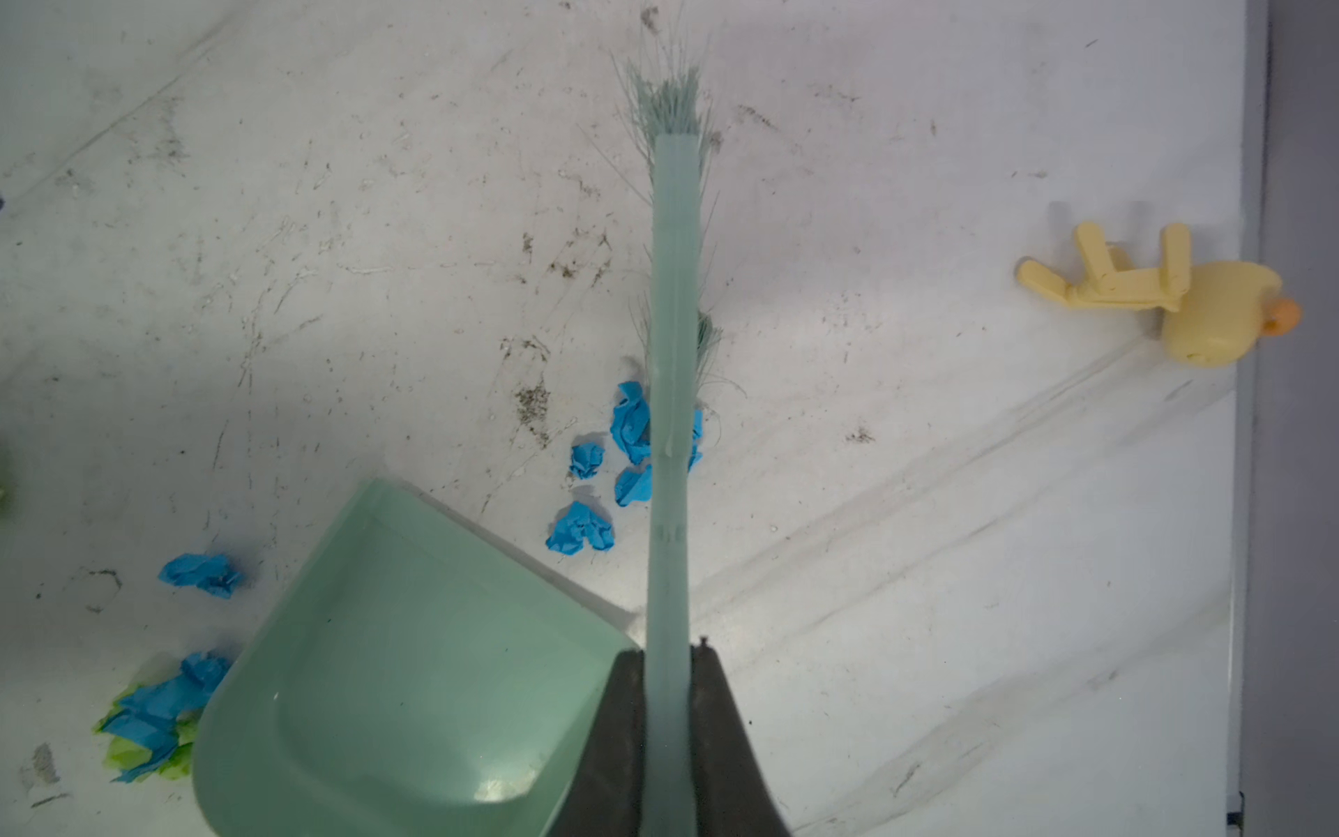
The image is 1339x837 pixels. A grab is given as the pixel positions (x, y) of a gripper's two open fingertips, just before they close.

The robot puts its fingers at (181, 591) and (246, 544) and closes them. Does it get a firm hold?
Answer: Yes

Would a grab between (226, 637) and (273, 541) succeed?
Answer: No

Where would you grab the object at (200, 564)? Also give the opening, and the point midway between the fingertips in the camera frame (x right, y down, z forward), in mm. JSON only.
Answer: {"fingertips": [[189, 596], [245, 538]], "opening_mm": 36, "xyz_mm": [-201, 69, 212]}

